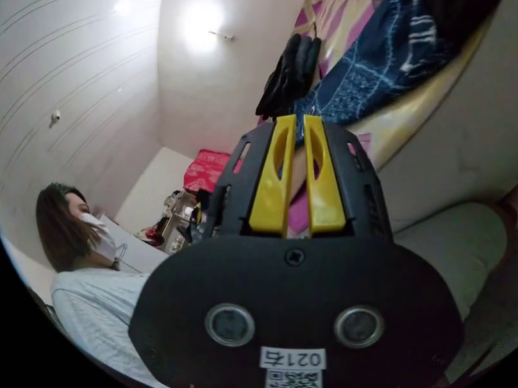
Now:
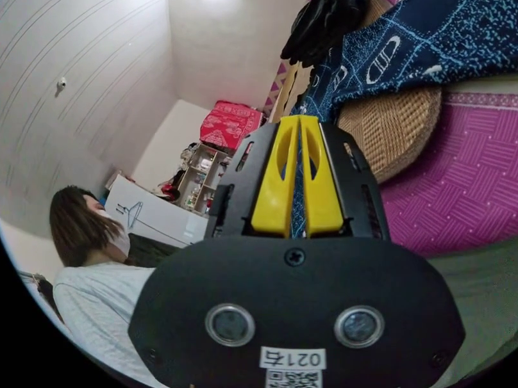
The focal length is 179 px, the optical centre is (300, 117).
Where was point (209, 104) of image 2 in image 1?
[192, 152]
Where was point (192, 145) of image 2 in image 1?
[176, 192]
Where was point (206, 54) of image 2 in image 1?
[190, 105]
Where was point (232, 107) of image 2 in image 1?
[215, 157]
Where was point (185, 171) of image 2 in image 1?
[169, 218]
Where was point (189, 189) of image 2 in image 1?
[173, 236]
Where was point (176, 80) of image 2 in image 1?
[161, 127]
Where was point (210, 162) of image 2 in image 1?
[193, 209]
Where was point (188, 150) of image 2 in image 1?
[172, 198]
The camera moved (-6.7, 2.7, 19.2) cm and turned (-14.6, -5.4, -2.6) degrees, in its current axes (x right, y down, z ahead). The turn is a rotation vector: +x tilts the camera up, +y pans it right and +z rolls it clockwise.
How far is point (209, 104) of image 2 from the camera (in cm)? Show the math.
In image 1: (192, 152)
Lens distortion: too large to triangulate
Estimated depth ≈ 362.1 cm
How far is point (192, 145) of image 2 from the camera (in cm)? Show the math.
In image 1: (176, 192)
Lens distortion: too large to triangulate
Estimated depth ≈ 302.2 cm
